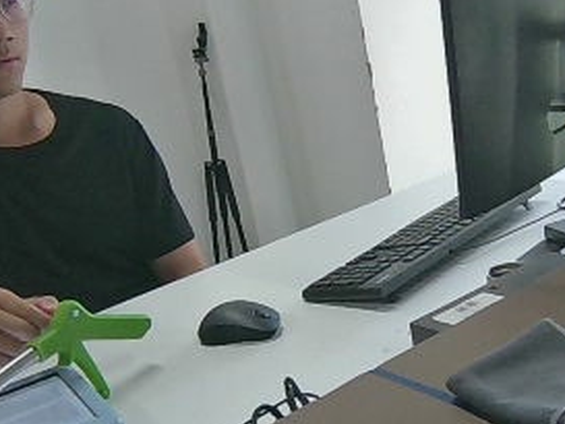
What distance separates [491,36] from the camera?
1028 mm

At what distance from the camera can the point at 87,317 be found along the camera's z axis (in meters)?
1.099

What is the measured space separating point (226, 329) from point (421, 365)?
441 millimetres

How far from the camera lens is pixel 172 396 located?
3.538 feet

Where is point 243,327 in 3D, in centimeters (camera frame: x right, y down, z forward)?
(-4.8, 14.2, 118.6)

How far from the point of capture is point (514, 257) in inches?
50.12

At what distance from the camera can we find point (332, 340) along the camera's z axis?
1132 millimetres

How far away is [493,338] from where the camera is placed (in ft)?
2.664

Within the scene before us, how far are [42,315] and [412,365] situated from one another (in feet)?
1.549

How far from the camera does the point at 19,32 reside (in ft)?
4.719

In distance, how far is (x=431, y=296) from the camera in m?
1.205

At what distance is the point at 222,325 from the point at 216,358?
52 millimetres

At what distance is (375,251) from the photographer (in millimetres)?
1369

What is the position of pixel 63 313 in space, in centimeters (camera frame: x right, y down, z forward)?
(-23.9, 11.2, 108.6)

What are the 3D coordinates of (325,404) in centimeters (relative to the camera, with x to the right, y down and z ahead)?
(3.4, 15.3, 76.1)

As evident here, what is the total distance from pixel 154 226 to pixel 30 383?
1.645ft

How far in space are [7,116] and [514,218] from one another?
0.763 m
